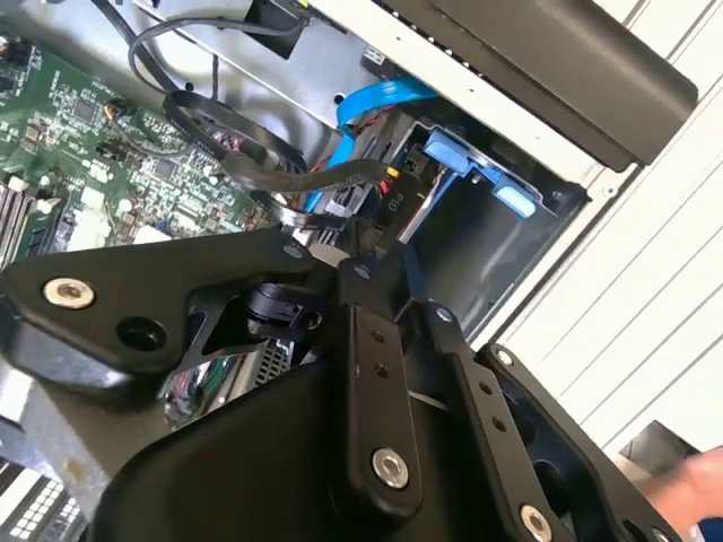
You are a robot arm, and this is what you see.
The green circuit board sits thirty centimetres from the camera.
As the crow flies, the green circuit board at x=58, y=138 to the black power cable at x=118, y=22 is nine centimetres.
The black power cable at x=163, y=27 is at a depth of twenty centimetres.
